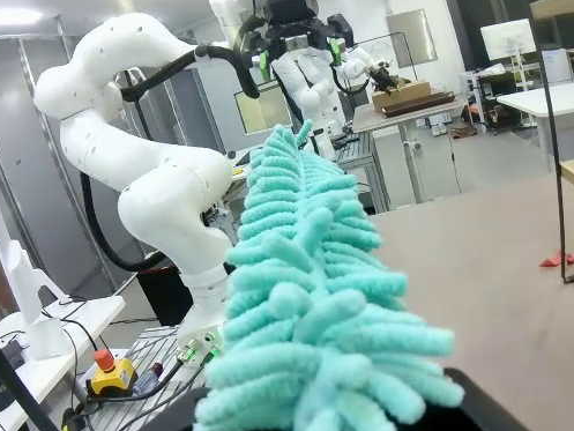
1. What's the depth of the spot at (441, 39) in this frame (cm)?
572.9 cm
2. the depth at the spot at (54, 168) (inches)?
134.5 in
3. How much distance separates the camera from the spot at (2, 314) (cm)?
243.0 cm
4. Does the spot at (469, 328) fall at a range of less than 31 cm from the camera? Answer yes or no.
No
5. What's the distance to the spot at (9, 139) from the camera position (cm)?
288.6 cm
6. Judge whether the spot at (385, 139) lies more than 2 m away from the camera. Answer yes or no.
Yes
